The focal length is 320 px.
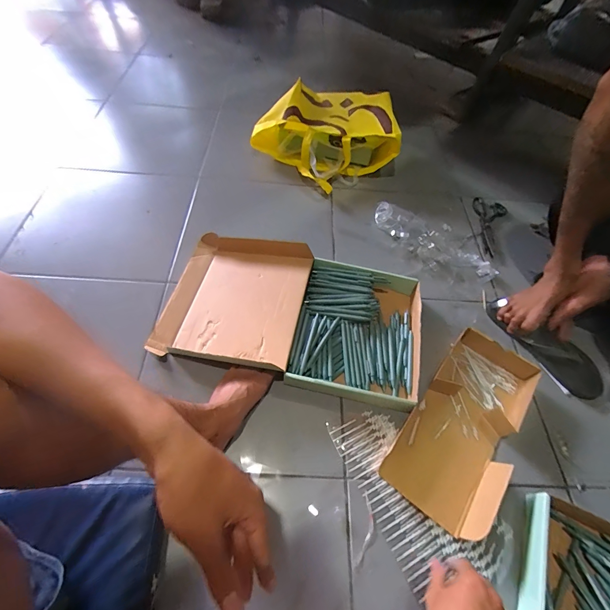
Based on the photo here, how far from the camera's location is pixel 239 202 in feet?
3.10

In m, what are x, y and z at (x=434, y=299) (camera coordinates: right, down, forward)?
(0.314, -0.012, 0.807)

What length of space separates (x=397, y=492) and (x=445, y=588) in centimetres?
17.4

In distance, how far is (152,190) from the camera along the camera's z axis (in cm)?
93.5

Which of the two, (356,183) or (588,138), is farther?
(356,183)

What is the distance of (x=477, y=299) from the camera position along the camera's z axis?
81.5 cm

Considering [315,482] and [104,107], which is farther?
[104,107]

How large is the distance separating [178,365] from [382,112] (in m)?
1.03

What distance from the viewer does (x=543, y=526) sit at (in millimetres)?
510

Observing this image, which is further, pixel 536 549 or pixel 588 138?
pixel 588 138

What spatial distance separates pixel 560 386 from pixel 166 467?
2.577ft

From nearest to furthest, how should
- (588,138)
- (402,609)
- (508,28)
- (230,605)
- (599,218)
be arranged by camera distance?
(230,605) → (402,609) → (588,138) → (599,218) → (508,28)

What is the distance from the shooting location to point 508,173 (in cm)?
138.9

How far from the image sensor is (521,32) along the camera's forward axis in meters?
1.02

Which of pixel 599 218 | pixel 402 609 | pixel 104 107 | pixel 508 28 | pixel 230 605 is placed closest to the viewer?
pixel 230 605

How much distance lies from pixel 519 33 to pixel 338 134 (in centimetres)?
60.4

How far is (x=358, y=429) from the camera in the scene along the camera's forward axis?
1.999 feet

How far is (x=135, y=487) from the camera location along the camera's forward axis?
472 millimetres

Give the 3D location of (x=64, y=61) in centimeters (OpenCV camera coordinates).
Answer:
(-96.9, -97.9, 131.3)

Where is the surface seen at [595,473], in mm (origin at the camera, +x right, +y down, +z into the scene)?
(537, 314, 609)

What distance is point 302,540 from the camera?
1.641 feet

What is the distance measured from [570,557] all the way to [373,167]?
99.0 cm

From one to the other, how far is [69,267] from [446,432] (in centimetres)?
103.8
